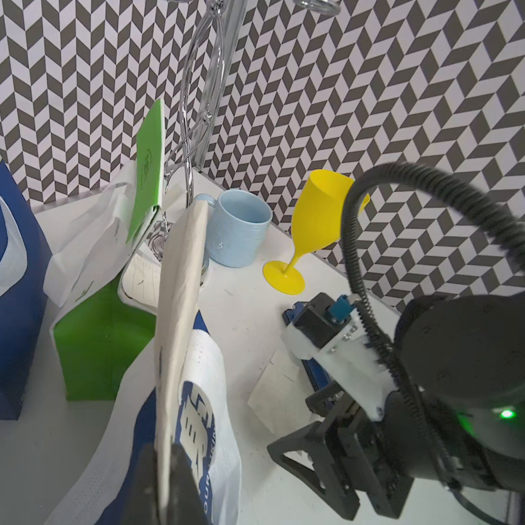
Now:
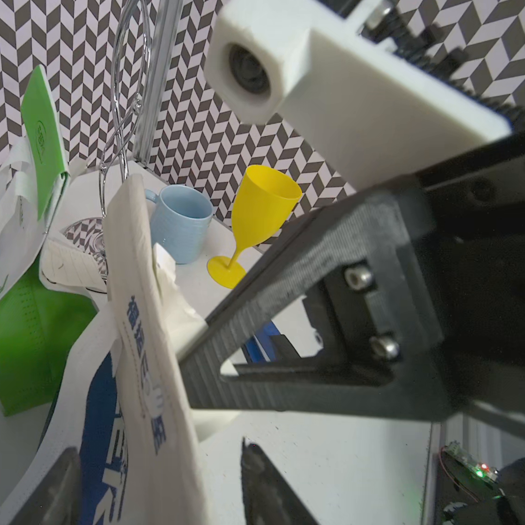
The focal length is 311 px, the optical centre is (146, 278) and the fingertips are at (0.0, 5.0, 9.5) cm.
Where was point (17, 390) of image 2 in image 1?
[81, 380]
